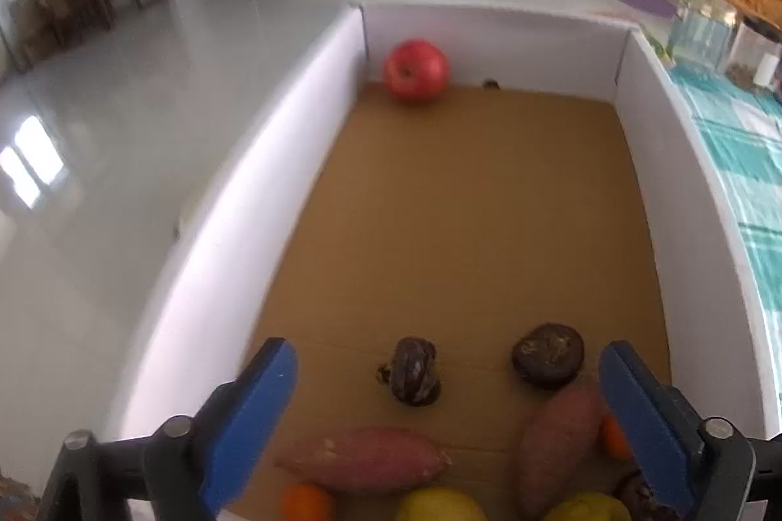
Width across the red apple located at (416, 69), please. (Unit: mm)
65 millimeters.
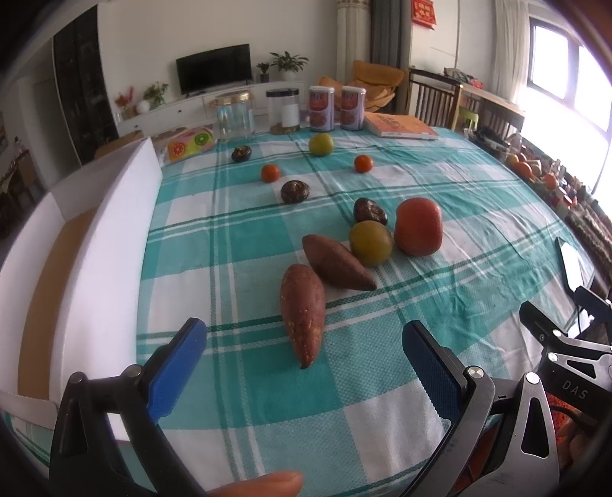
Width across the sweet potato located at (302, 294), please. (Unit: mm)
36 millimeters.
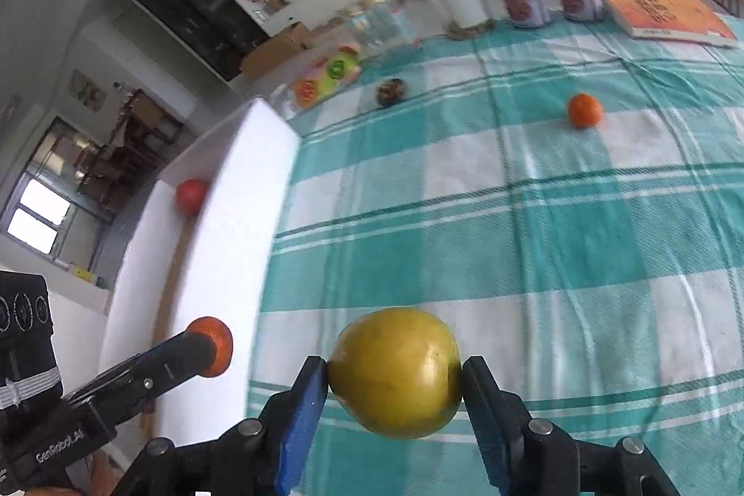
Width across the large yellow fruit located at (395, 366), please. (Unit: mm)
46 millimeters.
